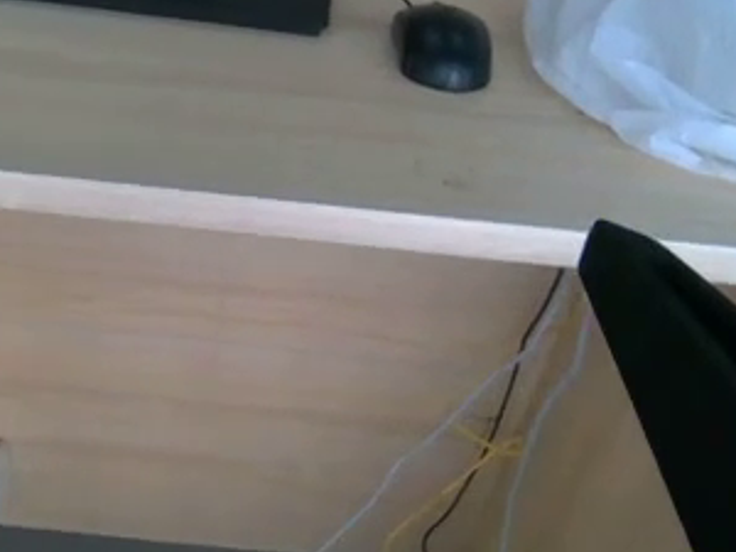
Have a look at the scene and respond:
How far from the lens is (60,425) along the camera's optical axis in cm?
102.8

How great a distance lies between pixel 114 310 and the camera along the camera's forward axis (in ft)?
3.004

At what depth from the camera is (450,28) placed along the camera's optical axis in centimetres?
46.1

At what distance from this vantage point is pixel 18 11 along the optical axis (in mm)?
445

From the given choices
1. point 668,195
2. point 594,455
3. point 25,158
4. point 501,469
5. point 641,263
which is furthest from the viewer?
point 501,469

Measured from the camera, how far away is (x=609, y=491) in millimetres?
865

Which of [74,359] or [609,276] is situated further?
[74,359]

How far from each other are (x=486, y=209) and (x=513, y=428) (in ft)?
2.449

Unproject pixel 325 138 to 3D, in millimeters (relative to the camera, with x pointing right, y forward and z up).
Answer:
(-22, 382, 64)

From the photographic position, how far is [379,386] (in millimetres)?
1031

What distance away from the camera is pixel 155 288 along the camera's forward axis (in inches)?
35.51

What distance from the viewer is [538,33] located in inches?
19.44

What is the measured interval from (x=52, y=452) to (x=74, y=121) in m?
0.838

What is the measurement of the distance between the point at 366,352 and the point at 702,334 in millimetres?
885

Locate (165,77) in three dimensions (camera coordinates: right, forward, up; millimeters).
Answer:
(-106, 408, 103)

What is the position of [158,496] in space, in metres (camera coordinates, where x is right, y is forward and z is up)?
(-0.307, 1.137, -0.326)

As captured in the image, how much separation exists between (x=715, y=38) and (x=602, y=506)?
571mm

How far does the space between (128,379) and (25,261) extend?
0.702 ft

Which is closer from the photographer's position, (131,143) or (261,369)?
(131,143)

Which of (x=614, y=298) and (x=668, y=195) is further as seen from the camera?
(x=668, y=195)

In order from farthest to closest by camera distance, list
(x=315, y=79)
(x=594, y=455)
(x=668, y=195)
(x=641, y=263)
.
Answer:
(x=594, y=455)
(x=315, y=79)
(x=668, y=195)
(x=641, y=263)

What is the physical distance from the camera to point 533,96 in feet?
1.526

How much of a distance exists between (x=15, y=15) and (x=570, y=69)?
1.028 feet
